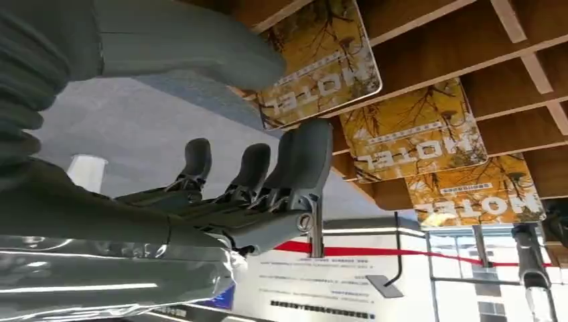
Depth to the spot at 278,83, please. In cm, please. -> 14.0 centimetres.
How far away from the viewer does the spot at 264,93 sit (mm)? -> 143 millimetres.
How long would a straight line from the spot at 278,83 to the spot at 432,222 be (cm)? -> 14.3 centimetres.
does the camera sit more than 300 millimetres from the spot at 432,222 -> No.
